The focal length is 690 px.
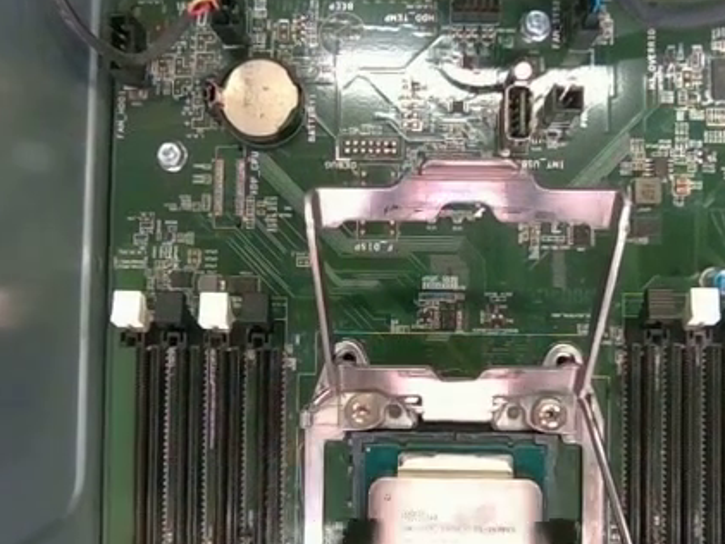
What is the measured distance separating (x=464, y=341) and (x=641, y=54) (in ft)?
0.290

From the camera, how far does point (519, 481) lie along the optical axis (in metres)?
0.161

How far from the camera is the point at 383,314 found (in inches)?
6.92

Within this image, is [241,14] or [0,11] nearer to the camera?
[0,11]

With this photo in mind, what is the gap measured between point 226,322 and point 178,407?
3.1 cm

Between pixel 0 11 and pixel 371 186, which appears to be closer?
pixel 0 11

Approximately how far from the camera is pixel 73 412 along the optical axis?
0.172m

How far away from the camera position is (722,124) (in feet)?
0.559

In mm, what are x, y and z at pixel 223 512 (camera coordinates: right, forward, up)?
(-35, 175, -61)

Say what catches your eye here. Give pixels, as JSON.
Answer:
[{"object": "cpu cover", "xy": [469, 191]}]

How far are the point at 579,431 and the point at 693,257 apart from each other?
0.176 feet

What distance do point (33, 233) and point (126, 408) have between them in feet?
0.166

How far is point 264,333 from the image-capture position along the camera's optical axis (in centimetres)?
16.5

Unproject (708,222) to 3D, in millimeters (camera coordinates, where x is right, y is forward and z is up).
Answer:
(89, 169, 13)

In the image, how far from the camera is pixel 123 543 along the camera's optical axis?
0.581 feet

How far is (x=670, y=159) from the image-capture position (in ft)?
0.562

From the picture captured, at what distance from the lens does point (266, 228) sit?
0.590ft
